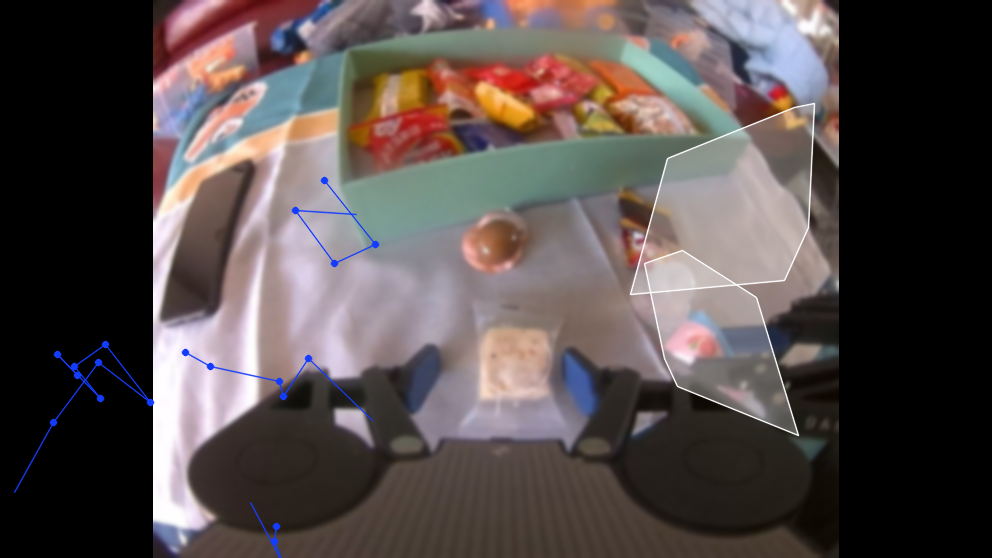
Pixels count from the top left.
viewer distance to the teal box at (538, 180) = 20.0 cm.
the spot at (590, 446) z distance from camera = 5.9 cm.
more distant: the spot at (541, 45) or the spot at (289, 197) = The spot at (541, 45).
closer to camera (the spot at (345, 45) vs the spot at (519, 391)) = The spot at (519, 391).
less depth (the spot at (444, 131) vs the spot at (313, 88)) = The spot at (444, 131).
